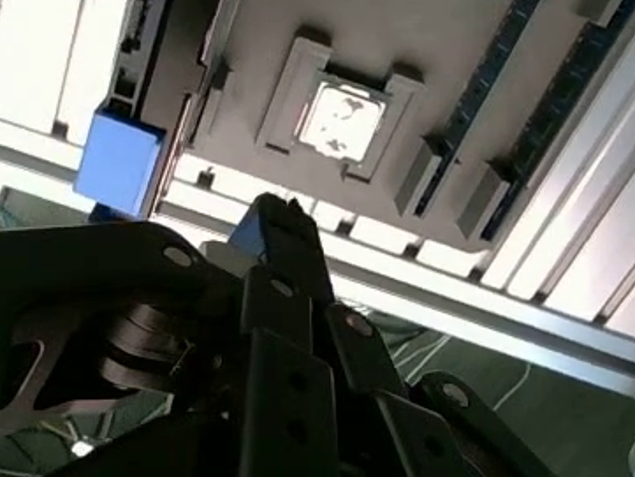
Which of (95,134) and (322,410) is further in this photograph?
(95,134)

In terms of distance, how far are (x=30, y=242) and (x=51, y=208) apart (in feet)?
4.126

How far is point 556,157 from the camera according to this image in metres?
0.377

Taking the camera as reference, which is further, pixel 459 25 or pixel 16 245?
pixel 459 25

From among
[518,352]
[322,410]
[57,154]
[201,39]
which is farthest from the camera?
[518,352]

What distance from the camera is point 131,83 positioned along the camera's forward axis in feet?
0.638

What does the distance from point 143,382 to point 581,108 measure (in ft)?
1.016

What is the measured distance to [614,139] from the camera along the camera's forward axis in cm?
37.3

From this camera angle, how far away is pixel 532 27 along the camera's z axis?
0.316 meters

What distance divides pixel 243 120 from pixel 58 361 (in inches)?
9.95

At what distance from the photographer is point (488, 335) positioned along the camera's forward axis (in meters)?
0.422

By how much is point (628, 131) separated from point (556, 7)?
7.9cm

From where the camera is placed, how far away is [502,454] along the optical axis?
11.3cm

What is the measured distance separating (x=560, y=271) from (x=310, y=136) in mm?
168

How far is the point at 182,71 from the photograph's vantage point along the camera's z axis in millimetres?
190

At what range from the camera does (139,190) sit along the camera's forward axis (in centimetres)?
19.9

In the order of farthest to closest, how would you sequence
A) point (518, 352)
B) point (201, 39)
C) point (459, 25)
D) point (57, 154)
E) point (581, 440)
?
point (581, 440)
point (518, 352)
point (57, 154)
point (459, 25)
point (201, 39)

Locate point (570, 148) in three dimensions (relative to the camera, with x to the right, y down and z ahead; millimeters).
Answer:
(126, -44, 375)

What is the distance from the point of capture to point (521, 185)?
346 millimetres

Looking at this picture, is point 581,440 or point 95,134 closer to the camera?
point 95,134

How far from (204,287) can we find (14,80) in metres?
0.277

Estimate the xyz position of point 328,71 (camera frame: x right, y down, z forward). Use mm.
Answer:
(4, -78, 338)

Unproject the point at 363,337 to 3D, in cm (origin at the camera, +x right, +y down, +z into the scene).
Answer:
(0.8, 1.8, 12.5)
